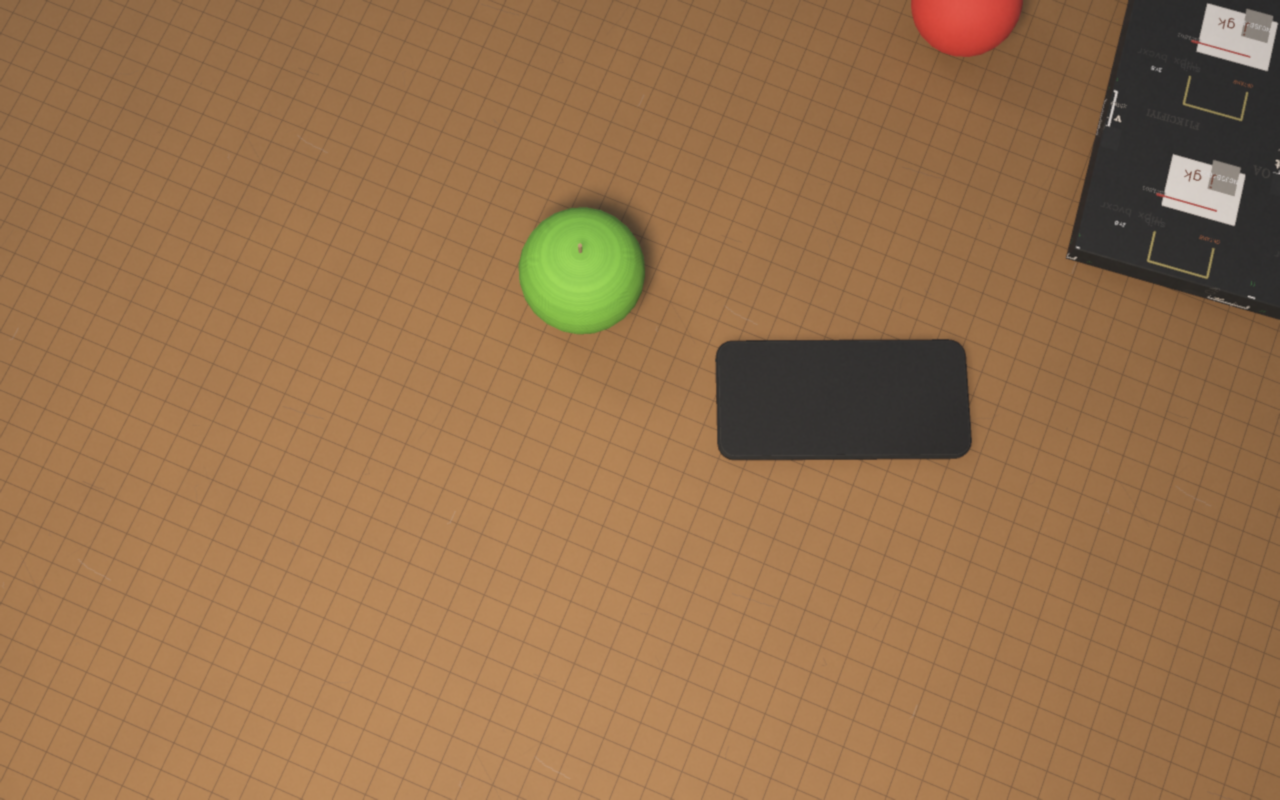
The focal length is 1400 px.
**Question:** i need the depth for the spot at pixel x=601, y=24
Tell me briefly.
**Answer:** That's 94.6cm.

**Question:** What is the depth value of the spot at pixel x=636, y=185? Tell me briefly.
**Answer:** Roughly 91.8cm from the viewpoint.

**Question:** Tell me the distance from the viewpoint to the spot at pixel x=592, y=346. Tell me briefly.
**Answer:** I'd say 89.2cm.

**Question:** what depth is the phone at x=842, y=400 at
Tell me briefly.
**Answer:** Estimated at 87.7cm.

